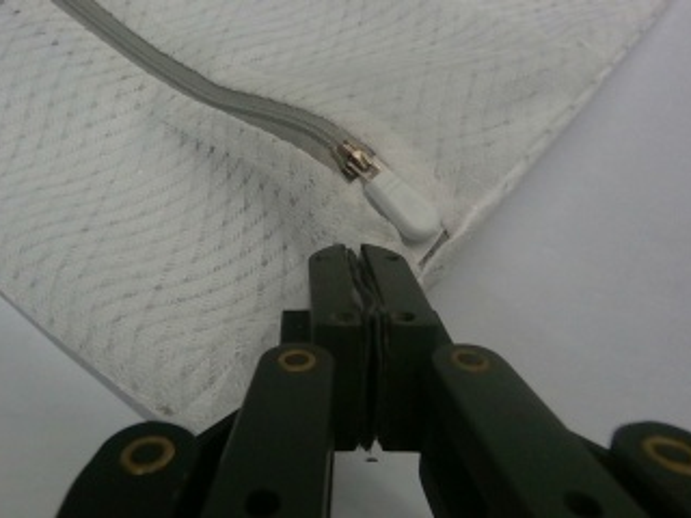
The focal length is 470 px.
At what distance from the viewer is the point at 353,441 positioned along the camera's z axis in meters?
0.077

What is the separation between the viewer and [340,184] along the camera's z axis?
0.410 feet

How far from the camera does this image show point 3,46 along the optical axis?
0.479 ft

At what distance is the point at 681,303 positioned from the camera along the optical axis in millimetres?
157

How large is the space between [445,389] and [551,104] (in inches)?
5.10

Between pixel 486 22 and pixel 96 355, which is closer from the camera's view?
pixel 96 355

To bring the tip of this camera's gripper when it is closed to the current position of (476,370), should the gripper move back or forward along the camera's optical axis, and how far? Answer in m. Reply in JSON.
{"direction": "back", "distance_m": 0.044}

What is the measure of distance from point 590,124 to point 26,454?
20.7 cm

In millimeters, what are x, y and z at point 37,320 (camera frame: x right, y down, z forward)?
(-74, 15, 107)

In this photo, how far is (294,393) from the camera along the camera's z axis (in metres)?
0.063

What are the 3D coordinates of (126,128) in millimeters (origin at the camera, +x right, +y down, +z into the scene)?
(-70, -42, 144)

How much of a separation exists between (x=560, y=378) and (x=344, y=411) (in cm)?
9.2

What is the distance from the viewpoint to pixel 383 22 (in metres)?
0.182

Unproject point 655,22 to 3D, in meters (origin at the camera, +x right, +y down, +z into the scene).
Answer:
(0.123, -0.094, 0.195)

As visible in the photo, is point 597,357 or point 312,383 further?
point 597,357

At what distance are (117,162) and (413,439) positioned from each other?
11.7 cm

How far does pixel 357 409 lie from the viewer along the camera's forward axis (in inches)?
3.01

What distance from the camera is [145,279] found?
11.5 centimetres

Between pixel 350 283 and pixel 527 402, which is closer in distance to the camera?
pixel 527 402

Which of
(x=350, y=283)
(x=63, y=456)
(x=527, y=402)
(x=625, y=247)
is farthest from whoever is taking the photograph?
(x=625, y=247)

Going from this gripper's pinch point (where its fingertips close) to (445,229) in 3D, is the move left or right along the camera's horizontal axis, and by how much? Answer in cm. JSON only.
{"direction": "right", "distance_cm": 2.6}

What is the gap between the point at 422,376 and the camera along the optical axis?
0.074m

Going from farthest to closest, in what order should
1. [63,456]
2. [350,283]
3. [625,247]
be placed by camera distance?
1. [625,247]
2. [63,456]
3. [350,283]

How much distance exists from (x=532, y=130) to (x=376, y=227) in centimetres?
6.8

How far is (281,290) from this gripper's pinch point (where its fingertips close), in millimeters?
17

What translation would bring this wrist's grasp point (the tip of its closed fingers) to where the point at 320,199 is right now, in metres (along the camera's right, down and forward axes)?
(-0.007, -0.022, 0.010)

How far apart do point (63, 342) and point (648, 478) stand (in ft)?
0.366
